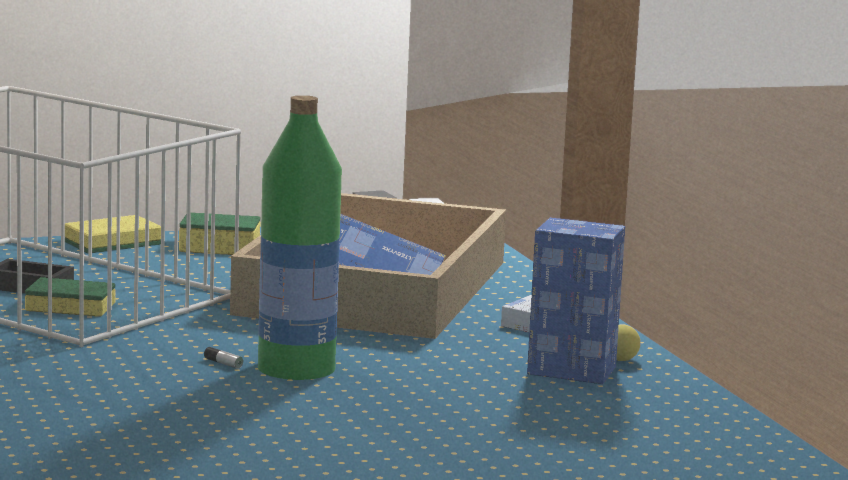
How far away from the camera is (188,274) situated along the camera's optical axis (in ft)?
8.463

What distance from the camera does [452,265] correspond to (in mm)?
2583

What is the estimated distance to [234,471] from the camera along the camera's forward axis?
2.073 meters

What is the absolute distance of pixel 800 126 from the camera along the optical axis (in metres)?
7.441

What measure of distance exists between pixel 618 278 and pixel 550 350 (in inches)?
4.44

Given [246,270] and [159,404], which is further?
[246,270]

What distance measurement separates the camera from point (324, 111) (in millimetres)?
3354

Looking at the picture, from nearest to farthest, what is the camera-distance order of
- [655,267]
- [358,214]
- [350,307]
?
[350,307] → [358,214] → [655,267]

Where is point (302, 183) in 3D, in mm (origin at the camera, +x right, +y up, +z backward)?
(-132, 62, -2304)

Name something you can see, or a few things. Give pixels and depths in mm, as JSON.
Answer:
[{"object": "battery", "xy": [223, 357], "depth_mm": 2393}]

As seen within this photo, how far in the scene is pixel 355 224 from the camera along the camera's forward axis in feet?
8.649

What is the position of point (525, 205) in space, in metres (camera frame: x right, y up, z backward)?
(0.292, 0.099, -6.087)

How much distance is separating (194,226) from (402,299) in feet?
1.461

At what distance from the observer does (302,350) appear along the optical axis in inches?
92.56

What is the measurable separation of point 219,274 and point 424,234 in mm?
301

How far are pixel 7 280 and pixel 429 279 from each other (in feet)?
1.785

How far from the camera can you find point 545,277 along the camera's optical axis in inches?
93.71

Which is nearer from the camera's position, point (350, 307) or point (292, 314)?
point (292, 314)
